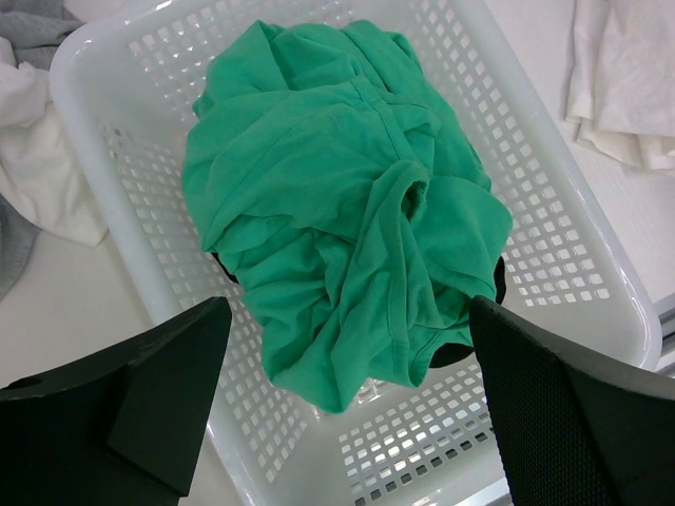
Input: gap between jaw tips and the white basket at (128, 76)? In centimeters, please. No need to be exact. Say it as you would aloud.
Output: twenty-four centimetres
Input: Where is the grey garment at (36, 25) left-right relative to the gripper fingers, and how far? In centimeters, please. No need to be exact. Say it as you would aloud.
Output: left by twenty-four centimetres
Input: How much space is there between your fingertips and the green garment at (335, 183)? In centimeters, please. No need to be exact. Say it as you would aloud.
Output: eight centimetres
